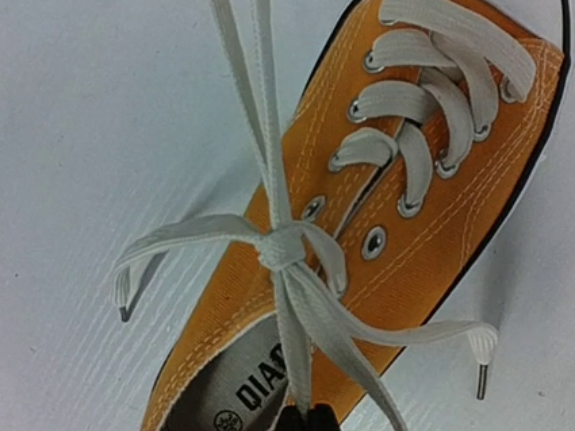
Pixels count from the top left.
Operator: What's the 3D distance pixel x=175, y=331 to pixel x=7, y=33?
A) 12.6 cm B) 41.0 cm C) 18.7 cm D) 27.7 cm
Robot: C
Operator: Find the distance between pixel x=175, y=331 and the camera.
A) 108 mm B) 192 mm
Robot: B
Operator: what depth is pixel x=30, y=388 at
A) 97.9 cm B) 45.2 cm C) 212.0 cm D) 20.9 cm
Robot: D
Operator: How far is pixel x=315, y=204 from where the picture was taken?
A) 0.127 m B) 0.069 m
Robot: A
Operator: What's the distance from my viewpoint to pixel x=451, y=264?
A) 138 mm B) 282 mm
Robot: A
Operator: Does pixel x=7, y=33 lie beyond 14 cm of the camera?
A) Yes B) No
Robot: A
